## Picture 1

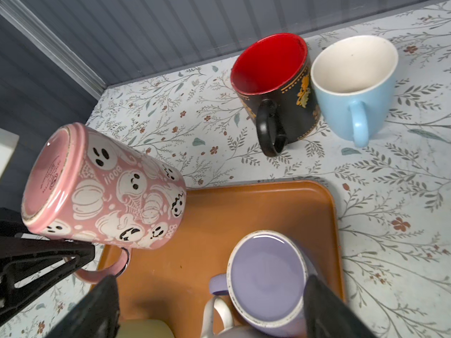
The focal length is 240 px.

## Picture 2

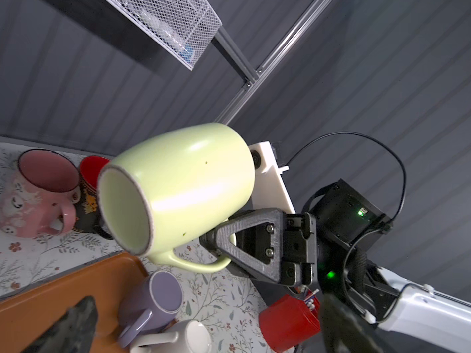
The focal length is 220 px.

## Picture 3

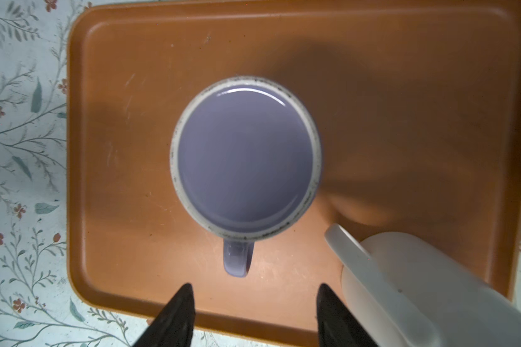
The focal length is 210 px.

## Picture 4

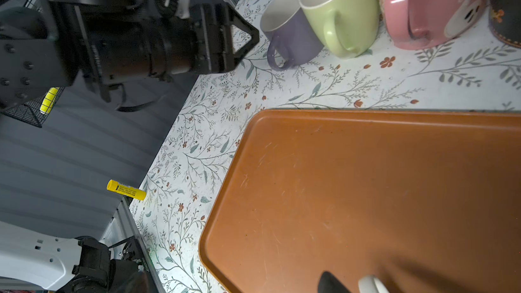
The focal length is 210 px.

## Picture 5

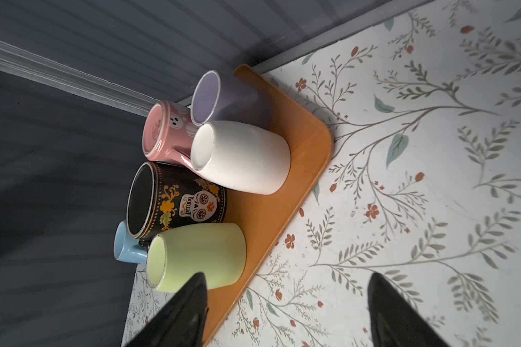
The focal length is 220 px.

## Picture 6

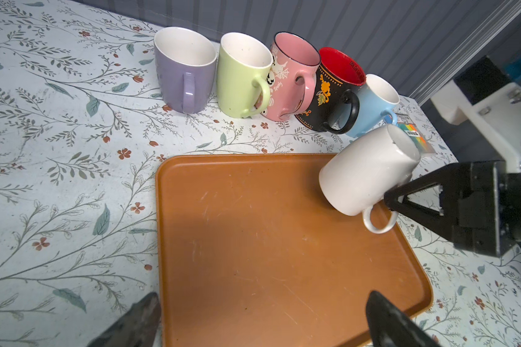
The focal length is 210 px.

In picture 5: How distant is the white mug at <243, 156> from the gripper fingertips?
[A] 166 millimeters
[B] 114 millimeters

[A] 166 millimeters

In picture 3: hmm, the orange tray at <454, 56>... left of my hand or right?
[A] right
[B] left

[A] right

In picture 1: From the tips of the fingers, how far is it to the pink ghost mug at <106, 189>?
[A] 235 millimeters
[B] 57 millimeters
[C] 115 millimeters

[C] 115 millimeters

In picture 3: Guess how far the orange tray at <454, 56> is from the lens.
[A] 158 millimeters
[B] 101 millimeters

[A] 158 millimeters

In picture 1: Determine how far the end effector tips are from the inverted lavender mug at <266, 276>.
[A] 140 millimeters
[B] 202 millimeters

[A] 140 millimeters

